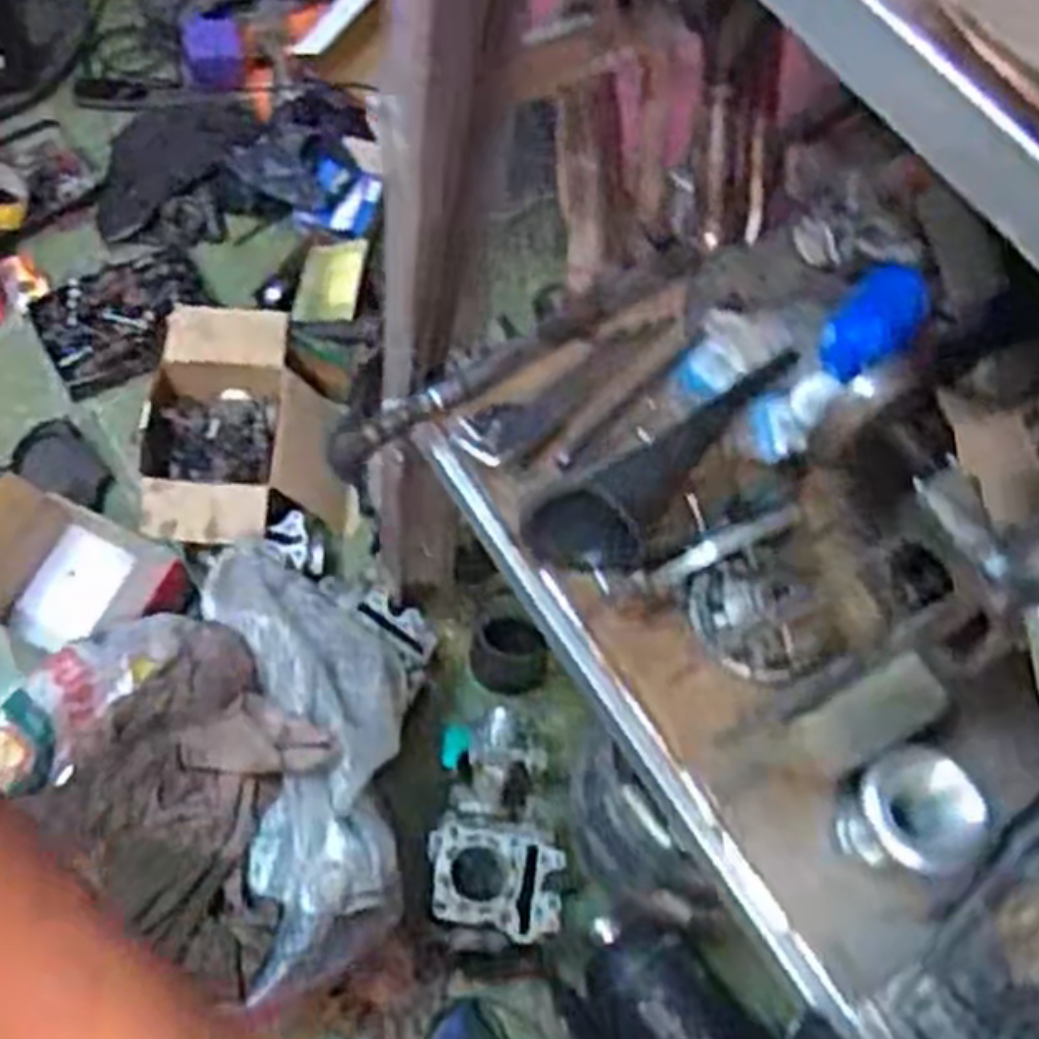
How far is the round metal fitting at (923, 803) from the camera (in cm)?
77.9
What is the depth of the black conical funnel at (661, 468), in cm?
93.3
